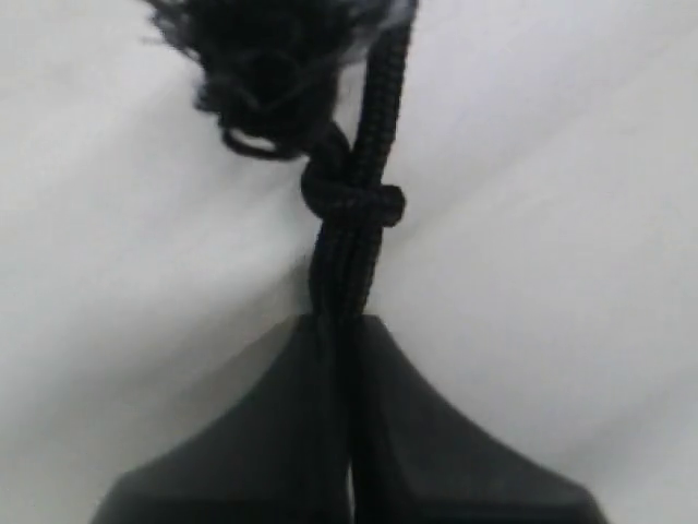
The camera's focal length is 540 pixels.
The z-distance from the camera to the surface at <448, 326> is 14.0 cm.
The distance from the camera to the surface at <128, 380> is 13.5 cm.
Along the camera's viewing axis, the surface at <569, 27> is 13.0 cm out.
Looking through the camera, the surface at <693, 199> is about 13.8 cm away.
The distance of the surface at <519, 252> from the surface at <448, 326> is about 2.6 cm.
